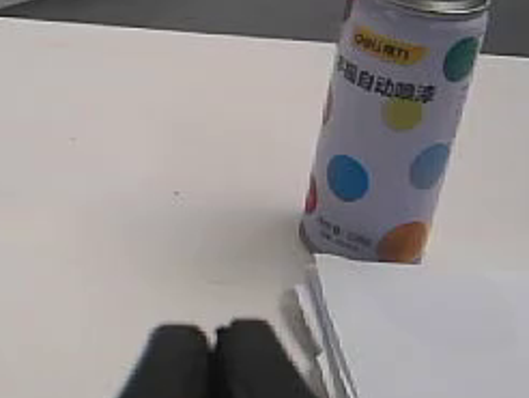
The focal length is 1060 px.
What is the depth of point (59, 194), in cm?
51.5
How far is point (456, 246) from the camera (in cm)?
52.3
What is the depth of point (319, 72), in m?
0.678
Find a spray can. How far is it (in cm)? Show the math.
Pixel: (413, 24)
Endpoints: (333, 70), (463, 101)
Apparent span = √((463 − 333)² + (101 − 70)²) = 134 px
Real span ≈ 5.7 cm
Depth = focal length × real span ÷ apparent span = 1060 × 5.7 ÷ 134 = 45.1 cm
